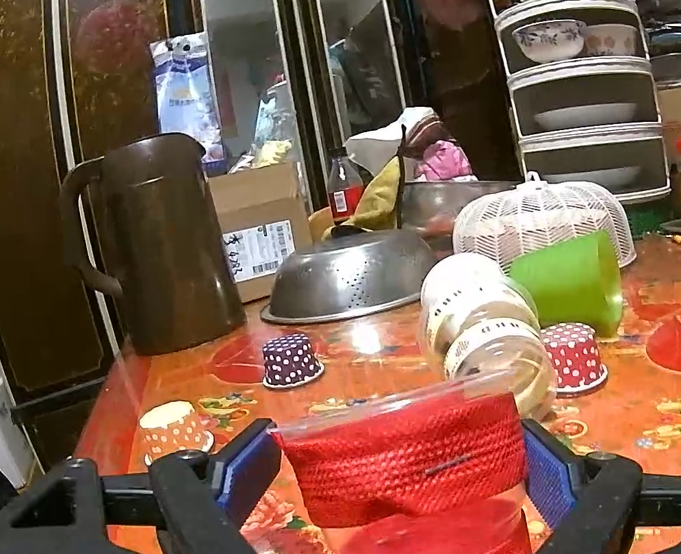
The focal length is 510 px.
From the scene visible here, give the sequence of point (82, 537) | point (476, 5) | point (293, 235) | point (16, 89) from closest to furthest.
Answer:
point (82, 537), point (293, 235), point (16, 89), point (476, 5)

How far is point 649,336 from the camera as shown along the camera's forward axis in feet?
1.052

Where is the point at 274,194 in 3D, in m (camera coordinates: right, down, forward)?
(-0.101, -0.124, 0.763)

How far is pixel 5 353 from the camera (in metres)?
1.049

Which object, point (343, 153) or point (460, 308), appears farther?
point (343, 153)

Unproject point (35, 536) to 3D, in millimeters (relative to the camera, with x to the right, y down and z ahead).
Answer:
(-49, 39, 61)

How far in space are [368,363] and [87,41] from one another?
3.701ft

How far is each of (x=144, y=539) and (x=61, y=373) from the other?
3.534 feet

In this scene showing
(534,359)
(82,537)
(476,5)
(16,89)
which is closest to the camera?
(82,537)

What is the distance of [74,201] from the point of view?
1.793 ft

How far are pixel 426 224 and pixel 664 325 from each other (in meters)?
0.514

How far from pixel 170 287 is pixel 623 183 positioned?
2.104 ft

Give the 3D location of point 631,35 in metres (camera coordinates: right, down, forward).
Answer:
(0.424, -0.376, 0.613)

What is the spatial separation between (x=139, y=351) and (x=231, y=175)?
293 mm

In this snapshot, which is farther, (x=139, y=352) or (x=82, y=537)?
(x=139, y=352)

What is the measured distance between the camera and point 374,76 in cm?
133.4

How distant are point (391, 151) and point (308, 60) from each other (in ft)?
1.918

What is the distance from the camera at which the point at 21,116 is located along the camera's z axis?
3.316 feet

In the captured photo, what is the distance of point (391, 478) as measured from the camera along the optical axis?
11.8 centimetres

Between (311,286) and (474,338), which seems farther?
(311,286)

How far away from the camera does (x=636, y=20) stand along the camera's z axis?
1.978 feet

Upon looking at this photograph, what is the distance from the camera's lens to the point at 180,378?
47.4cm

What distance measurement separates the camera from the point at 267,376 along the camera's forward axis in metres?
0.397
